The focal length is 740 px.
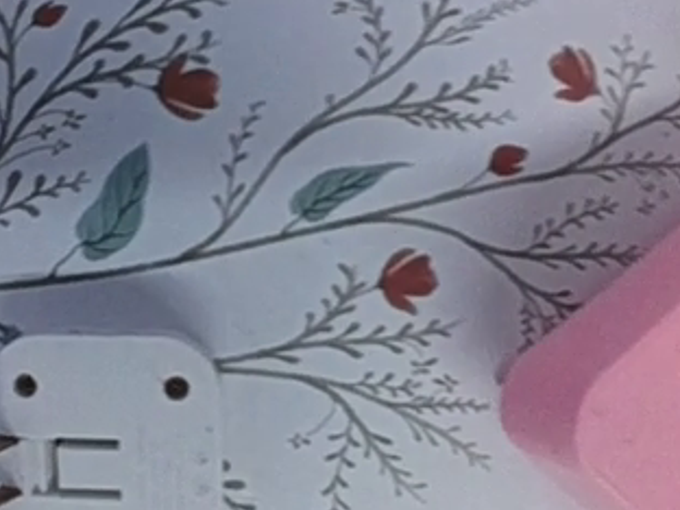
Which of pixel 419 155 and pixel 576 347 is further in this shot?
pixel 419 155

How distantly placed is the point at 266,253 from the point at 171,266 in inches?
0.95

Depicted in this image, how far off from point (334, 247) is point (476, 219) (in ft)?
0.126

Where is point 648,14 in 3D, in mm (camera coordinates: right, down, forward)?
(93, -70, 202)

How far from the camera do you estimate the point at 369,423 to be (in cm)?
18.9

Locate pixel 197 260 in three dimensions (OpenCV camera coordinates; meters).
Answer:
(-0.035, 0.001, 0.182)

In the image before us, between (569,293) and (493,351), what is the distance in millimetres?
27

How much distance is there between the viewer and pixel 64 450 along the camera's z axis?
0.531 feet

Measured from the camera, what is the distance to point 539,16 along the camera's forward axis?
196 mm

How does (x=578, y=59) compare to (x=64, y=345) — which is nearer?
(x=64, y=345)

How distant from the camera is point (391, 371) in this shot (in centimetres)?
19.0

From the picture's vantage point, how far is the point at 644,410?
0.492ft

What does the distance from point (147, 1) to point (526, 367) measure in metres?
0.131

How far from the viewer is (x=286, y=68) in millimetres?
185

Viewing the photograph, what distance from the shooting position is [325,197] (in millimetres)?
187

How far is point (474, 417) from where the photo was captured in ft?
0.635

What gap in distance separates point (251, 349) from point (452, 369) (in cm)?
5.2

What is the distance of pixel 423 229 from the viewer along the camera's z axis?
191 millimetres

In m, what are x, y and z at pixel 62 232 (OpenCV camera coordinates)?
(-0.069, -0.005, 0.177)

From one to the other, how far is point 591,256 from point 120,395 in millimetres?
128
